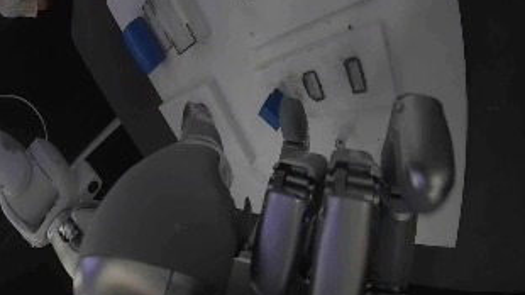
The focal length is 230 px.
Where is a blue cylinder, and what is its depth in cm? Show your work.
Position in the image: (139, 38)
Opposite edges: (130, 24), (155, 66)
Span in pixels = √((155 − 130)² + (66 − 24)²) = 49 px
Physical span ≈ 5.3 cm
Distance = focal length × physical span ÷ span in pixels = 230 × 5.3 ÷ 49 = 24.9 cm
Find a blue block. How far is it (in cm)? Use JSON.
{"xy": [270, 111], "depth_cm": 18.6}
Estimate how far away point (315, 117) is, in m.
0.199
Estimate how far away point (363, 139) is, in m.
0.179
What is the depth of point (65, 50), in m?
1.143
